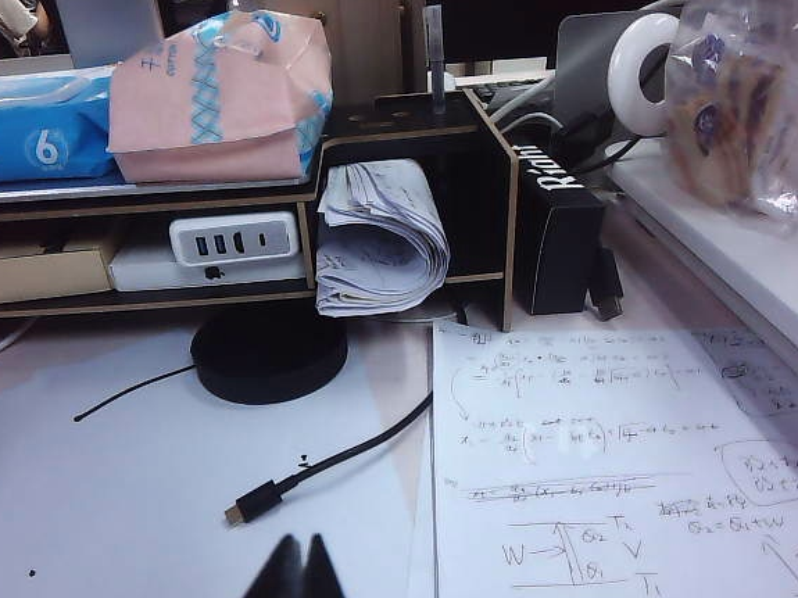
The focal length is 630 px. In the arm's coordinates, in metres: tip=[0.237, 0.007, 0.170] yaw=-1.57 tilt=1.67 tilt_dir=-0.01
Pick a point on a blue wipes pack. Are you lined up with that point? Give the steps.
Blue wipes pack: at (4, 126)
Spot straight below the gripper: below the image
Offset right in the image ≈ -0.205 m
Offset up in the image ≈ 0.297 m
Image right, in the arm's axes = (cos(yaw), sin(yaw)) = (cos(-1.57), sin(-1.57)) = (0.001, -1.000)
Image up, in the arm's axes = (-sin(yaw), cos(yaw)) = (1.000, 0.001)
Move = offset right * image right + offset up * image up = -0.205 * (0.001, -1.000) + 0.297 * (1.000, 0.001) = (0.297, 0.205) m
Target = tip + move = (0.237, 0.007) + (0.297, 0.205) = (0.534, 0.212) m
Length of the move = sqrt(0.297^2 + 0.205^2) = 0.361 m
Lined up (within 0.02 m)? 0.361 >= 0.02, so no
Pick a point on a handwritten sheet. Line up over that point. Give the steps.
Handwritten sheet: at (609, 480)
Spot straight below the gripper: below the image
Offset right in the image ≈ 0.111 m
Offset up in the image ≈ 0.170 m
Image right, in the arm's axes = (cos(yaw), sin(yaw)) = (cos(-1.57), sin(-1.57)) = (0.001, -1.000)
Image up, in the arm's axes = (-sin(yaw), cos(yaw)) = (1.000, 0.001)
Move = offset right * image right + offset up * image up = 0.111 * (0.001, -1.000) + 0.170 * (1.000, 0.001) = (0.170, -0.111) m
Target = tip + move = (0.237, 0.007) + (0.170, -0.111) = (0.407, -0.104) m
Length of the move = sqrt(0.170^2 + (-0.111)^2) = 0.203 m
Lined up before the move (within 0.02 m)? 0.203 >= 0.02, so no
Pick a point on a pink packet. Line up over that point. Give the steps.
Pink packet: at (224, 95)
Spot straight below the gripper: below the image
Offset right in the image ≈ -0.076 m
Offset up in the image ≈ 0.298 m
Image right, in the arm's axes = (cos(yaw), sin(yaw)) = (cos(-1.57), sin(-1.57)) = (0.001, -1.000)
Image up, in the arm's axes = (-sin(yaw), cos(yaw)) = (1.000, 0.001)
Move = offset right * image right + offset up * image up = -0.076 * (0.001, -1.000) + 0.298 * (1.000, 0.001) = (0.298, 0.076) m
Target = tip + move = (0.237, 0.007) + (0.298, 0.076) = (0.535, 0.083) m
Length of the move = sqrt(0.298^2 + 0.076^2) = 0.308 m
Lined up before the move (within 0.02 m)? 0.308 >= 0.02, so no
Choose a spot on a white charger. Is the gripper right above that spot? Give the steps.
White charger: at (233, 240)
Spot straight below the gripper: below the image
Offset right in the image ≈ -0.084 m
Offset up in the image ≈ 0.295 m
Image right, in the arm's axes = (cos(yaw), sin(yaw)) = (cos(-1.57), sin(-1.57)) = (0.001, -1.000)
Image up, in the arm's axes = (-sin(yaw), cos(yaw)) = (1.000, 0.001)
Move = offset right * image right + offset up * image up = -0.084 * (0.001, -1.000) + 0.295 * (1.000, 0.001) = (0.295, 0.084) m
Target = tip + move = (0.237, 0.007) + (0.295, 0.084) = (0.532, 0.091) m
Length of the move = sqrt(0.295^2 + 0.084^2) = 0.307 m
Lined up (within 0.02 m)? 0.307 >= 0.02, so no
